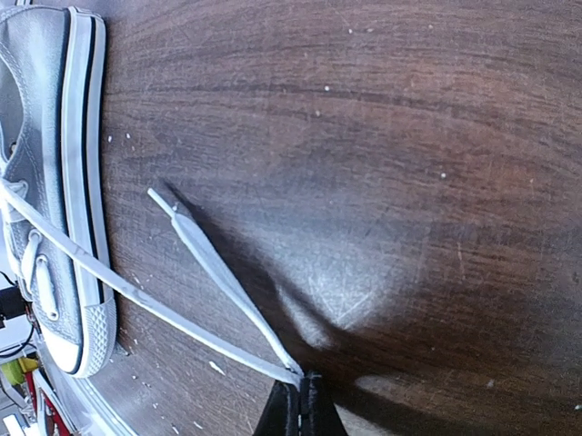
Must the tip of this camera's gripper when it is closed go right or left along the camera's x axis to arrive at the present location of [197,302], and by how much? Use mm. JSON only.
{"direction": "left", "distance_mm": 42}

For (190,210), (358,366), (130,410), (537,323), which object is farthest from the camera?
(130,410)

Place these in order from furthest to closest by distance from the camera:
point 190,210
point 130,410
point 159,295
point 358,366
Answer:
1. point 130,410
2. point 159,295
3. point 190,210
4. point 358,366

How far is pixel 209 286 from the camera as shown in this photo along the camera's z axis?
113 millimetres

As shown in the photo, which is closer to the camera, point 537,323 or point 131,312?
point 537,323

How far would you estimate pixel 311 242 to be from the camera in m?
0.086

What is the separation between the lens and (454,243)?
0.066 m

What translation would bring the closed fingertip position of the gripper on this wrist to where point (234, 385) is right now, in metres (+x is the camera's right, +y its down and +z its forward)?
(-0.028, 0.019, 0.026)

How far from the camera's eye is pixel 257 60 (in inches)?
3.37

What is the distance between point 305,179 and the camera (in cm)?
8.4

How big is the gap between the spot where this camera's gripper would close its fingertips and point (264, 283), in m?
0.035

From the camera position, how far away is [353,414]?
89 mm

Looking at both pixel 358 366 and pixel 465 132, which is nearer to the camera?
pixel 465 132

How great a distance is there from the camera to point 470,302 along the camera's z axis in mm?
65

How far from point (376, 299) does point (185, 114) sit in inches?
3.56

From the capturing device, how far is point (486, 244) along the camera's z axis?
6.2 centimetres

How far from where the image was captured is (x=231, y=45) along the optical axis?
0.090 m

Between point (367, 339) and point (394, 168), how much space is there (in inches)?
1.88

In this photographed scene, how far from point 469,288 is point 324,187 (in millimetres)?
46

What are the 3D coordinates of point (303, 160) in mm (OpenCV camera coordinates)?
(2, -15, 84)

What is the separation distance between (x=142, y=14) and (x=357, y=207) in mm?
136

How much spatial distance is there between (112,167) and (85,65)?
0.192 ft

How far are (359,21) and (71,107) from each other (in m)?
0.145

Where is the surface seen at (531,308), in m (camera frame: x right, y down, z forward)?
(0.057, 0.022, 0.057)

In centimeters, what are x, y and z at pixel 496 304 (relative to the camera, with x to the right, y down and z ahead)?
(4.9, 2.2, 6.2)

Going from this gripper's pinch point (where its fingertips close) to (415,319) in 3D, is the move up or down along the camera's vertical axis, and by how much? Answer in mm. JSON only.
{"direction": "up", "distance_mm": 27}

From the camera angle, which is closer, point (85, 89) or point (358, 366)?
point (358, 366)
